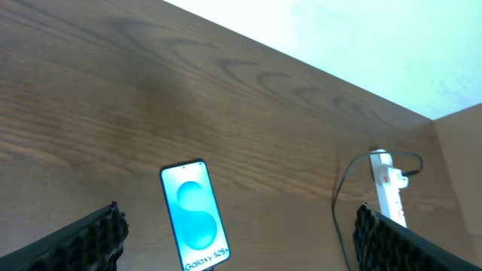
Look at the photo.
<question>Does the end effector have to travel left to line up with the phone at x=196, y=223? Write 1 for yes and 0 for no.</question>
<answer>1</answer>
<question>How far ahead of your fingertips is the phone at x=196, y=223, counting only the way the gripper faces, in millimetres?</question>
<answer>About 201 millimetres.</answer>
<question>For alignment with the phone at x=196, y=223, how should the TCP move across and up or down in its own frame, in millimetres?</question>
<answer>69 millimetres left and 207 millimetres down.</answer>
